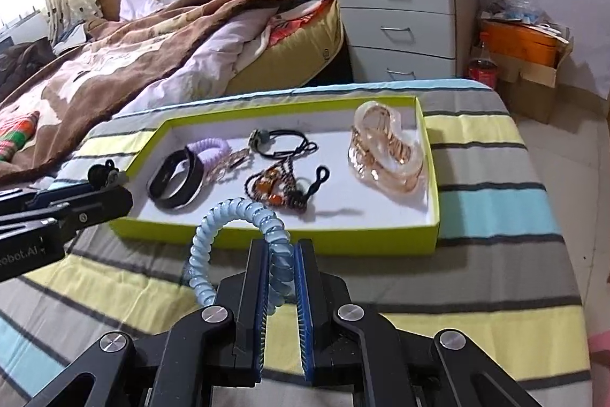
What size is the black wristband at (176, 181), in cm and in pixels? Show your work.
Actual size ≈ 6.2 cm
Opposite edges: (159, 208), (195, 154)
Apparent size = √((195 − 159)² + (208 − 154)²) = 65 px
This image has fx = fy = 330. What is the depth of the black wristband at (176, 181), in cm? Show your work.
Distance = focal length × actual size / apparent size = 330 × 6.2 / 65 = 31.5 cm
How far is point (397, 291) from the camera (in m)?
0.188
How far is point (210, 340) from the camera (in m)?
0.070
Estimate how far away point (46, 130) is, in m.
0.716
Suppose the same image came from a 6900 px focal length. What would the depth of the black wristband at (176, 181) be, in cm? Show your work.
Distance = focal length × actual size / apparent size = 6900 × 6.2 / 65 = 658.2 cm
